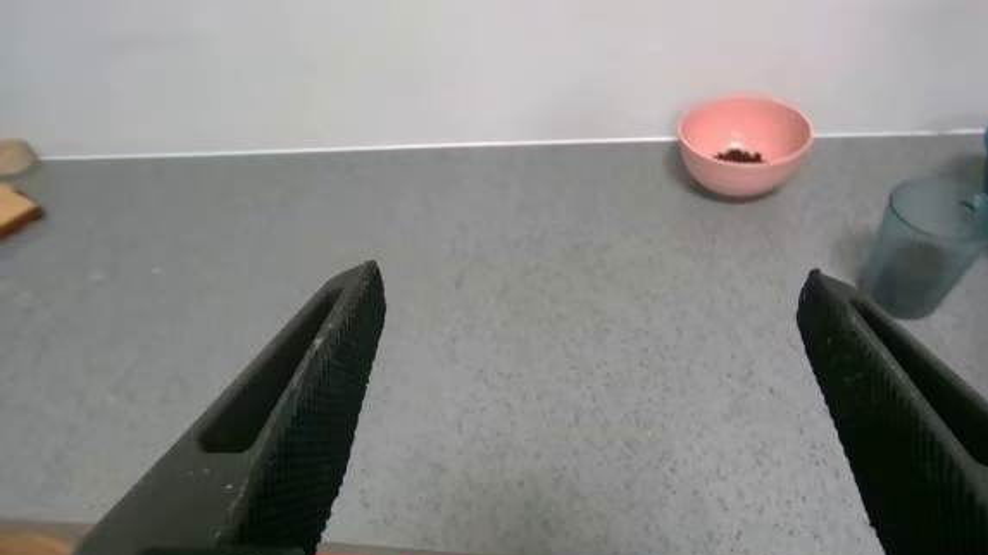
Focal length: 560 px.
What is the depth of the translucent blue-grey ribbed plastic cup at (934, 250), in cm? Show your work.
Physical size ≈ 8.3 cm
Opposite edges: (887, 211), (962, 274)
Apparent size = sqrt((962 - 887)^2 + (274 - 211)^2) = 98 px
Depth = focal length * physical size / apparent size = 560 * 8.3 / 98 = 47.4 cm
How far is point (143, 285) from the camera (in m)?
0.661
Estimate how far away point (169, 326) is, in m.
0.609
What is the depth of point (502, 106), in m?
0.748
